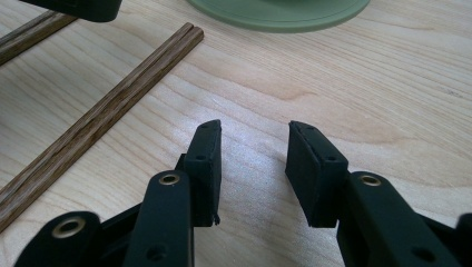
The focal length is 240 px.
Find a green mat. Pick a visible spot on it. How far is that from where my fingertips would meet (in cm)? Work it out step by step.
Where the fingertips would meet: at (254, 147), depth ≈ 11.2 cm
Green mat: at (278, 13), depth ≈ 16.3 cm
Ahead = object depth - fingertip depth = 16.3 - 11.2 = 5.1 cm
Right of the fingertips ≈ 2.0 cm
Down from the fingertips ≈ -8.7 cm
Total distance = √(ahead² + right² + down²) = √(5.1² + 2.0² + (-8.7)²) = 10.3 cm
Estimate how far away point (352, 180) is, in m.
0.066
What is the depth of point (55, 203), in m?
0.102
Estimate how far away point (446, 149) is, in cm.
11.7
